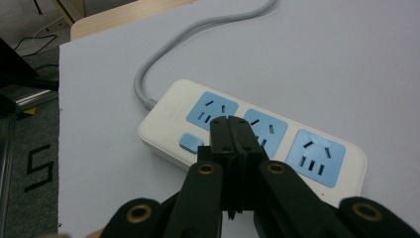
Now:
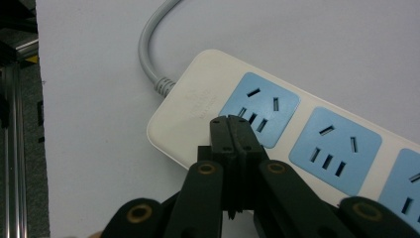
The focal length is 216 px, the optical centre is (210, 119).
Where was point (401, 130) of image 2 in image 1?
[313, 127]
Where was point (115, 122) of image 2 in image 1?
[114, 134]
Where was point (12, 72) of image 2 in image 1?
[8, 124]
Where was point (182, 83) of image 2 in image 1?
[163, 100]
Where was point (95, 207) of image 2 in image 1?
[96, 195]
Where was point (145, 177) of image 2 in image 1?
[135, 170]
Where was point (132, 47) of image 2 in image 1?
[129, 83]
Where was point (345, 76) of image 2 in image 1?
[275, 95]
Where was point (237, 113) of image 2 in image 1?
[198, 116]
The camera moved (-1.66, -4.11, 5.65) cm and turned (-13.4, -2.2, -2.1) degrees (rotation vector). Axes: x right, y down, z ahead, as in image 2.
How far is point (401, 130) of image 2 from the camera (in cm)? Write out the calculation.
Same point in image 1: (313, 127)
Lens distortion: small
Corrected for the turn = (313, 127) rotated by (13.4, 2.2, 2.1) degrees = (326, 80)
Parallax in x = 326 − 401 = -75 px
Pixels from centre = 326 − 210 = 116 px
Depth = (focal length × move right − pixels from centre × move ahead) / parallax = (216 × (-1.66) − 116 × 5.65) / (-75) = (-358.56 − 655.4) / (-75) = -1013.96 / (-75) = 13.5 cm
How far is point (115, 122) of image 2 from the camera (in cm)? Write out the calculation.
Same point in image 1: (114, 134)
Lens distortion: small
Corrected for the turn = (114, 134) rotated by (13.4, 2.2, 2.1) degrees = (123, 80)
Parallax in y = 80 − 122 = -42 px
Pixels from centre = 80 − 119 = -39 px
Depth = (focal length × move down − pixels from centre × move ahead) / parallax = (216 × (-4.11) − (-39) × 5.65) / (-42) = (-887.76 − (-220.35)) / (-42) = -667.41 / (-42) = 15.9 cm
